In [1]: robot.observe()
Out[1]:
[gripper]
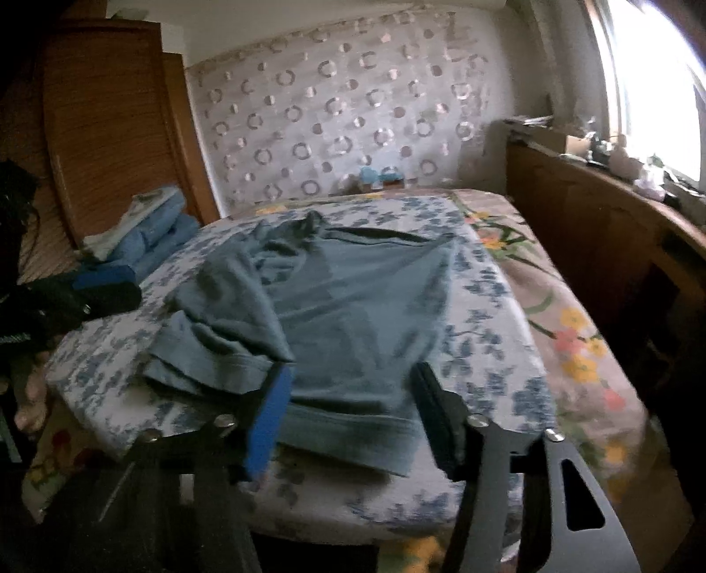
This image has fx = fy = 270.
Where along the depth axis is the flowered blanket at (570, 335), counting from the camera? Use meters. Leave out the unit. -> 0.47
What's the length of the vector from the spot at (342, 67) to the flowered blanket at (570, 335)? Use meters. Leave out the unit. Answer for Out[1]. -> 2.09
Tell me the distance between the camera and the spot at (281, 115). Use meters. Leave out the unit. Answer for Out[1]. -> 1.68
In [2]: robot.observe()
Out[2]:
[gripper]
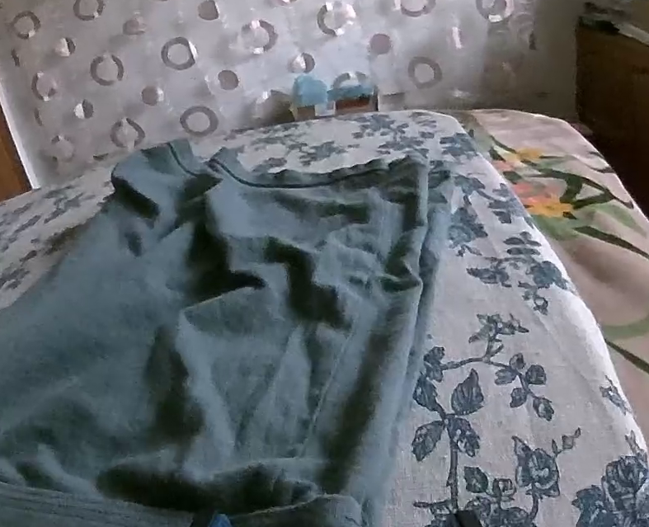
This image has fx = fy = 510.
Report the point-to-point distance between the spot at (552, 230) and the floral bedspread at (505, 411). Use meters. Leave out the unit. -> 0.70
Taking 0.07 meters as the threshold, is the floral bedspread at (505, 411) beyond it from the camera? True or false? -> True
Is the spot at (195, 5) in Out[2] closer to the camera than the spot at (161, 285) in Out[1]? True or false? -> False
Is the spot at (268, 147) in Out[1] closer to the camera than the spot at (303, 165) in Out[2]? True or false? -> False
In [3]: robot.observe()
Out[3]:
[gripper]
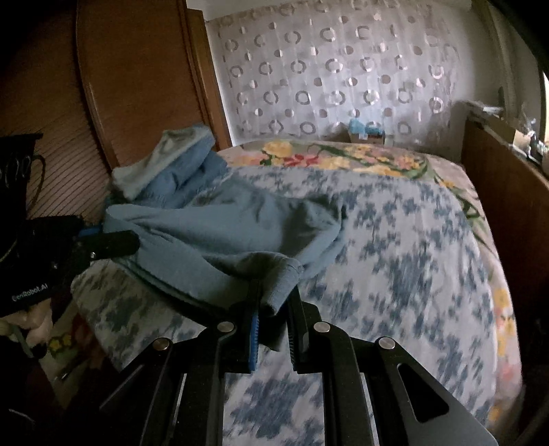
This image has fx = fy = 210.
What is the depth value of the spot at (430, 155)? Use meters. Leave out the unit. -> 1.07
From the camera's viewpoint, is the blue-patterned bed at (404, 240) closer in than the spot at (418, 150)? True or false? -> True
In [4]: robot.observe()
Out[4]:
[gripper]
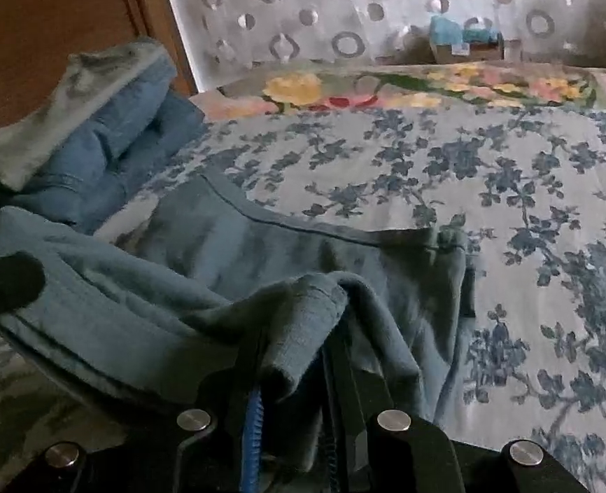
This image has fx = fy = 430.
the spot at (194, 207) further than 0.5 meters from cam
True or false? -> False
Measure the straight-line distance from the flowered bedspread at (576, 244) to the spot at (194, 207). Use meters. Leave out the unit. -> 0.27
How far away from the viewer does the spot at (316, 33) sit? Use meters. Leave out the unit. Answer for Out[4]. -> 1.91
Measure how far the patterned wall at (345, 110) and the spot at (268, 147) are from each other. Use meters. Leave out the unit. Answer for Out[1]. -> 0.65
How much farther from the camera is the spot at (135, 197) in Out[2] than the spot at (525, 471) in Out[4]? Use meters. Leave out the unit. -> 0.25
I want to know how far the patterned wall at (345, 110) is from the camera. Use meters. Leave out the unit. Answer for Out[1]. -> 1.65
